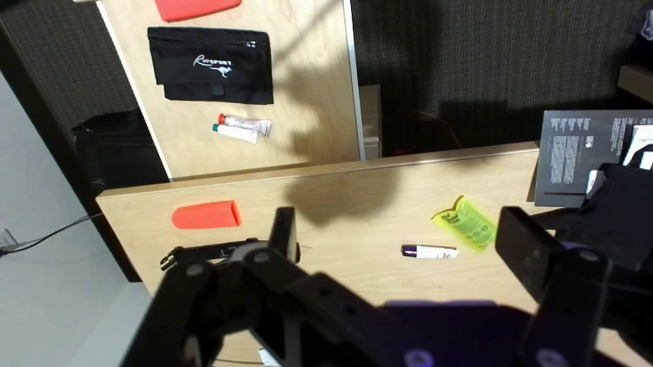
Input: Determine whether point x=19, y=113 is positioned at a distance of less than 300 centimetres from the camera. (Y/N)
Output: Y
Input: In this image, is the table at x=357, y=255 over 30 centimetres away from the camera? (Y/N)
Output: Y
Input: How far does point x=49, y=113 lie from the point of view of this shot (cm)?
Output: 138.7
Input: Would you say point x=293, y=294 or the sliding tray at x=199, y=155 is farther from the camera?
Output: sliding tray at x=199, y=155
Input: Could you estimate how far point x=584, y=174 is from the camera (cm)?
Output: 48.4
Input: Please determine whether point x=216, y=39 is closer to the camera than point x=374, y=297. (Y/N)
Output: Y
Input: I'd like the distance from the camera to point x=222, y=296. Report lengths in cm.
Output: 11.0
